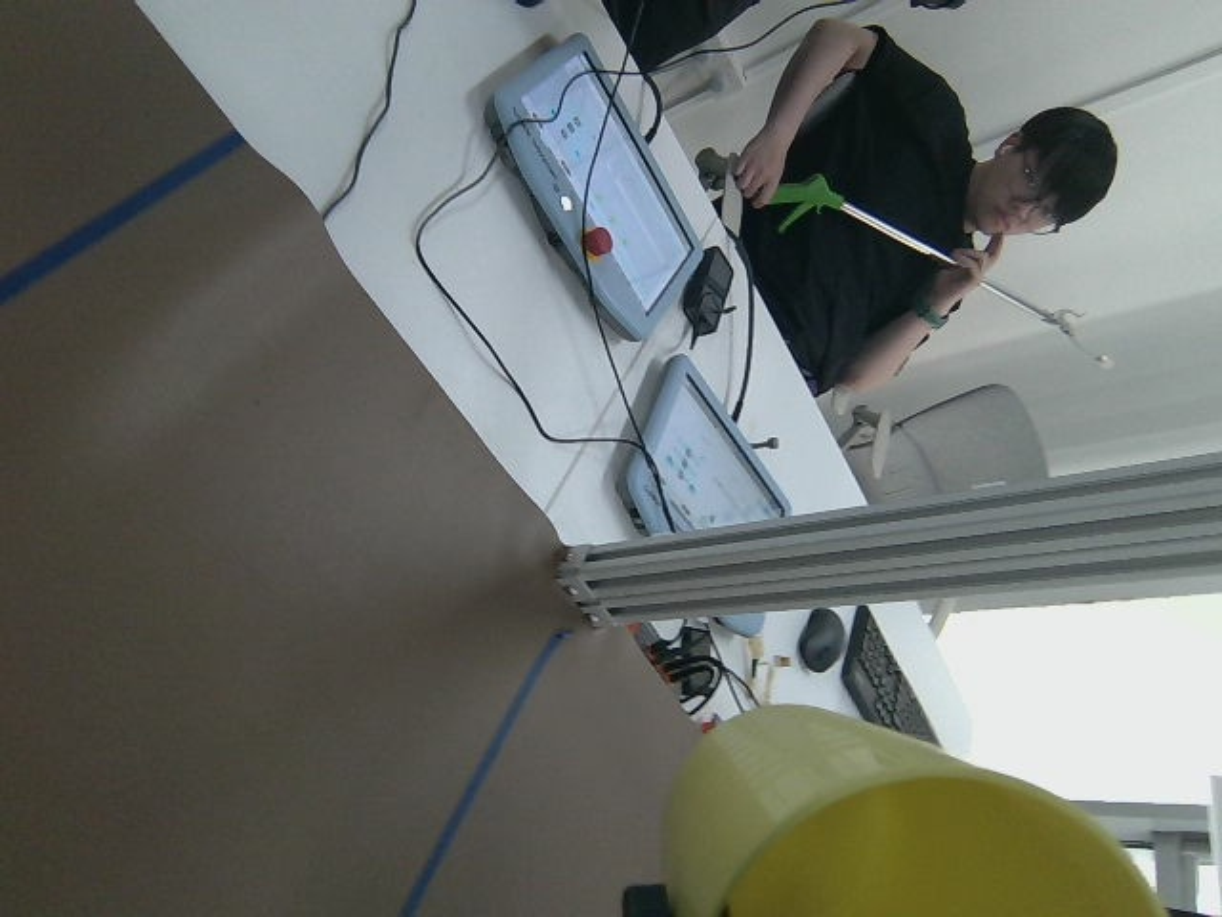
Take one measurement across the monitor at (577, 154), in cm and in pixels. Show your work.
Physical size: about 29.2 cm
Edges: (528, 65), (665, 313)
Size in pixels = sqrt((665 - 528)^2 + (313 - 65)^2) = 283 px
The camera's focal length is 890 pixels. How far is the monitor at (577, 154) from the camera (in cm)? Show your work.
Depth = focal length * physical size / size in pixels = 890 * 29.2 / 283 = 91.8 cm
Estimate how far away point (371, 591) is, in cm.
53.8
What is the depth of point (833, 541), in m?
0.538
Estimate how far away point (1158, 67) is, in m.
1.968
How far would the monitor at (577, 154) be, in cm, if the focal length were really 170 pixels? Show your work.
Depth = focal length * physical size / size in pixels = 170 * 29.2 / 283 = 17.5 cm
